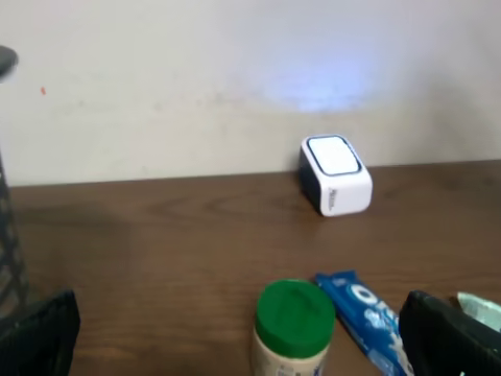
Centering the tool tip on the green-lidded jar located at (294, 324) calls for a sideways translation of 4.8 centimetres right.
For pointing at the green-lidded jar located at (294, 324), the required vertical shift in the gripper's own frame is down.
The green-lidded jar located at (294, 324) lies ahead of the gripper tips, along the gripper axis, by 12.7 centimetres.
